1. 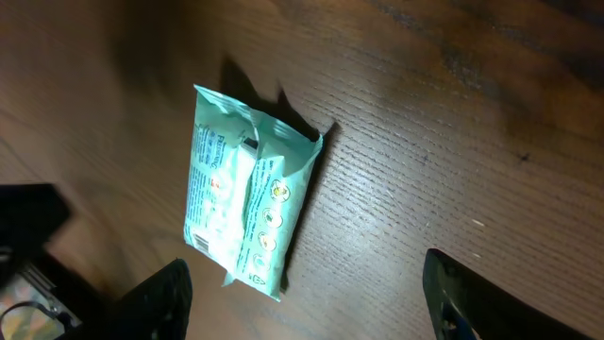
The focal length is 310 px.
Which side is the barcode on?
left

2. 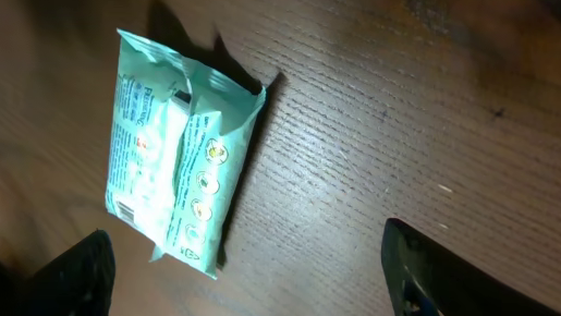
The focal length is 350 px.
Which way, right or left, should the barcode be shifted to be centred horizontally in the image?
right

